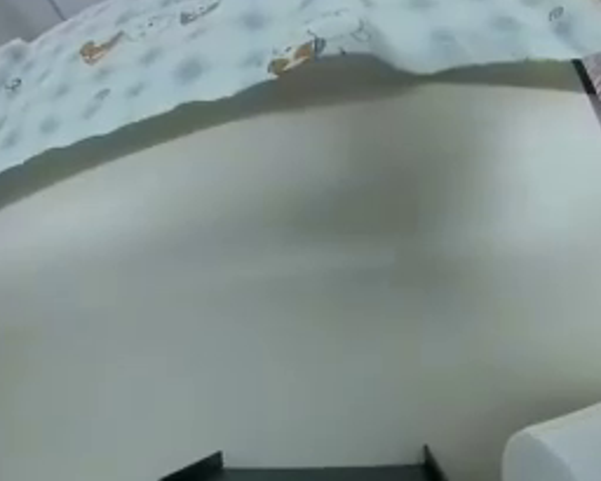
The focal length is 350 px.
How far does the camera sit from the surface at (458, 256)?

29.8 cm

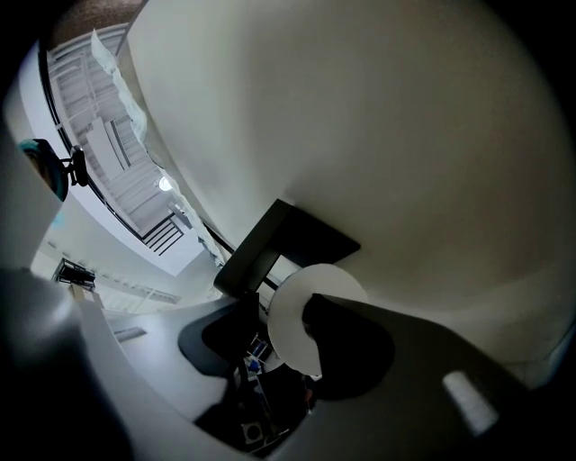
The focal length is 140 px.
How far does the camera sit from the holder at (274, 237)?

12.3 cm

